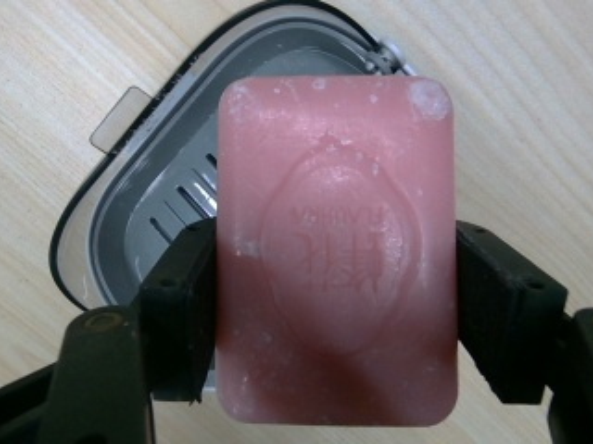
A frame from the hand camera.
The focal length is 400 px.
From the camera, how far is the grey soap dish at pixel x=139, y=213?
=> 152 millimeters.
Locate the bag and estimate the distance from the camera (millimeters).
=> I don't see the bag anywhere in the frame.
